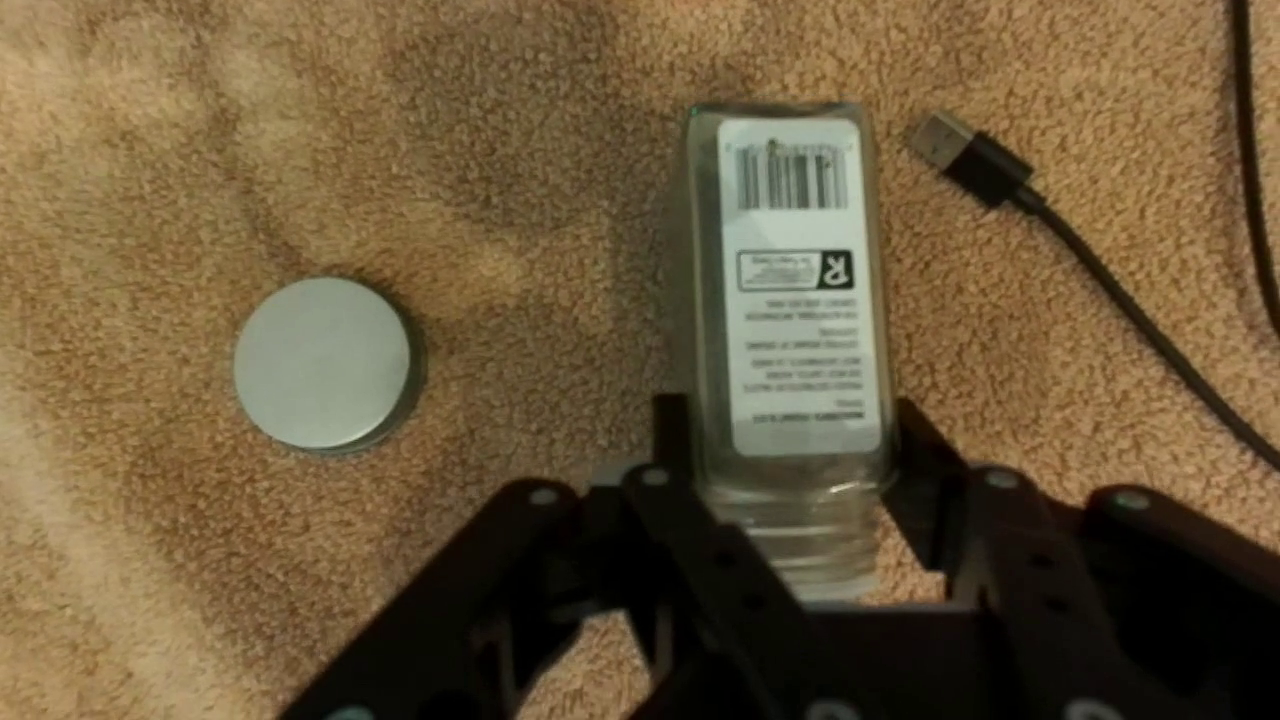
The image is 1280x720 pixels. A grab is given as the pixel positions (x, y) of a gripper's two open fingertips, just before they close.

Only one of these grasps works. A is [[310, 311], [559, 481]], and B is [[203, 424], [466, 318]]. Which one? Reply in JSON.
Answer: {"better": "B", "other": "finger_hits_object"}

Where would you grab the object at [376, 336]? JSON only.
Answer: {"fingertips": [[289, 491], [380, 247]]}

